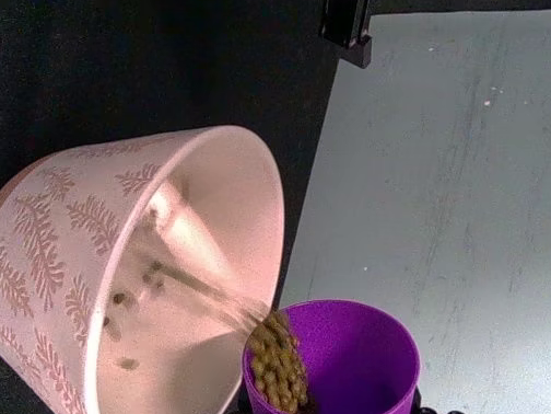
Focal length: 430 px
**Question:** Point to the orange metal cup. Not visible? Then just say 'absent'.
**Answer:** absent

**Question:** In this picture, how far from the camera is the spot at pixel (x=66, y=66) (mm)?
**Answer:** about 181 mm

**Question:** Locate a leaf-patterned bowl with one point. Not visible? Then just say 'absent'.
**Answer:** (x=46, y=239)

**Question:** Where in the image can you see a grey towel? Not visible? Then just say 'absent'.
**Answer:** absent

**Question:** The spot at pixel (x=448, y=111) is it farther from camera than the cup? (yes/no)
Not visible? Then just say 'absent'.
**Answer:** yes

